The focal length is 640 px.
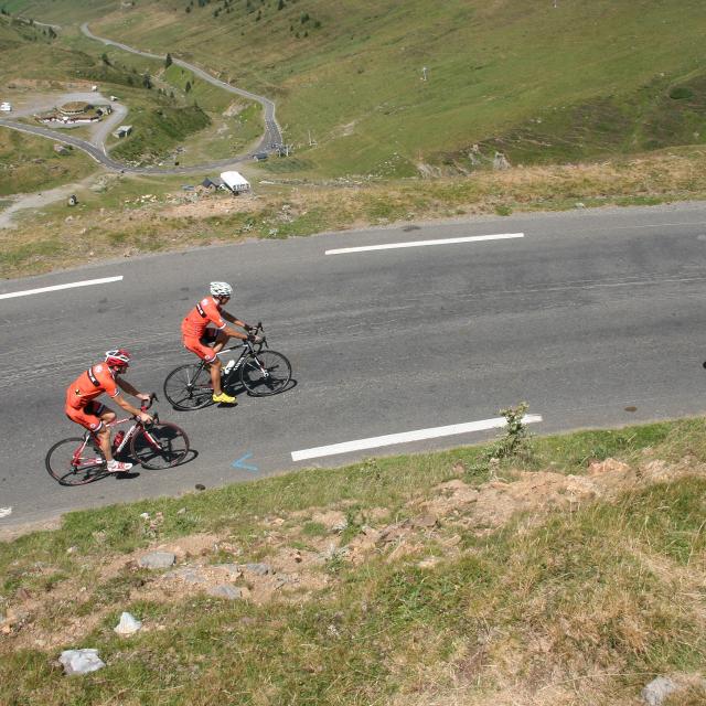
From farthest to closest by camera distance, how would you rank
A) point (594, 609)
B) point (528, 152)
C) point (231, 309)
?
point (528, 152) → point (231, 309) → point (594, 609)

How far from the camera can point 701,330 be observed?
14859 millimetres

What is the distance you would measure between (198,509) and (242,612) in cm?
365

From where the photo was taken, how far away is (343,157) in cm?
7431

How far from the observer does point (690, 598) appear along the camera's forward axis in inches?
244

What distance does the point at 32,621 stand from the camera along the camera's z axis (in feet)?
25.0

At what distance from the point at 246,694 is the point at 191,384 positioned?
798 cm

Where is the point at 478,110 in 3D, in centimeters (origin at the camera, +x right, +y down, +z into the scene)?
(1503, -2907, 7675)

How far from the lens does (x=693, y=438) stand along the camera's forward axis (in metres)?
9.79

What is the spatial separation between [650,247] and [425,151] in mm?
52297

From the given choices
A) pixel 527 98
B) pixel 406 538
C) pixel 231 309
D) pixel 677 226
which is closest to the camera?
pixel 406 538

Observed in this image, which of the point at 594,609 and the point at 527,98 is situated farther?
the point at 527,98

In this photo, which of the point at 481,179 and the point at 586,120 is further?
the point at 586,120

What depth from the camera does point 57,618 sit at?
7.61 m

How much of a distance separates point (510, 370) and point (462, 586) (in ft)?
24.9

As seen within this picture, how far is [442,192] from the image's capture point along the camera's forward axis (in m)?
20.7

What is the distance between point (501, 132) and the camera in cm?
6488

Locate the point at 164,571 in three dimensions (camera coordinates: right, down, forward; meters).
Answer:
(-2.53, 2.94, 8.59)

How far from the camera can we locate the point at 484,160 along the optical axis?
196 ft

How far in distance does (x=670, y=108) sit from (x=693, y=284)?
6118cm

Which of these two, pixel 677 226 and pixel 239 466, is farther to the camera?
pixel 677 226

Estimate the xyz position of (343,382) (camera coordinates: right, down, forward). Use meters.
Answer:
(-0.20, 0.63, 13.67)

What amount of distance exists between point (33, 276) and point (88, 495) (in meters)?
8.57
